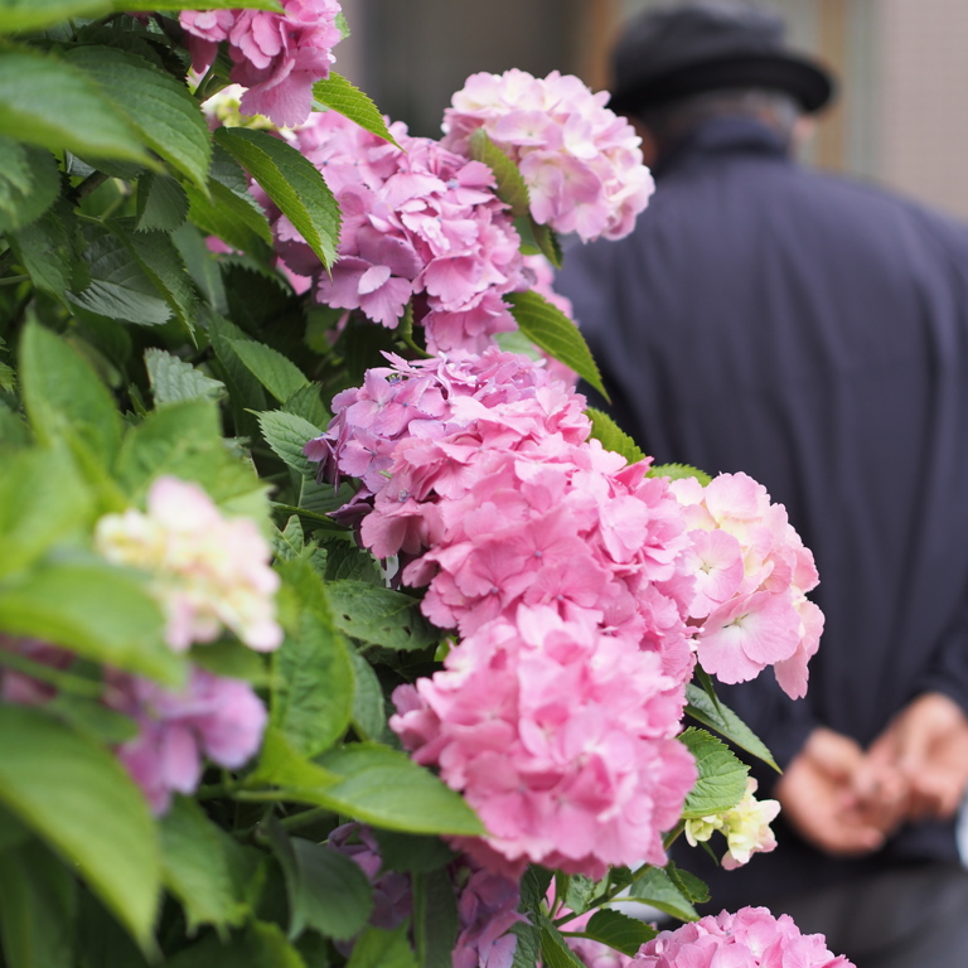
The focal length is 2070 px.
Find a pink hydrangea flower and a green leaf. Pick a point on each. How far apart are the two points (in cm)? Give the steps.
Pink hydrangea flower: at (552, 744), depth ≈ 89.3 cm
Green leaf: at (387, 793), depth ≈ 88.4 cm
Difference in the image plane ≈ 7.3 cm
Depth difference = 89.3 - 88.4 = 0.9 cm
Distance = √(difference in the image plane² + depth difference²) = √(7.3² + 0.9²) = 7.4 cm
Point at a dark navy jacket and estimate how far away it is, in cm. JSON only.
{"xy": [872, 474], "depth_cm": 211.2}
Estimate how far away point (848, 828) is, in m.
1.994
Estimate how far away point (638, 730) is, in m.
0.902
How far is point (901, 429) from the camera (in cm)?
211.5
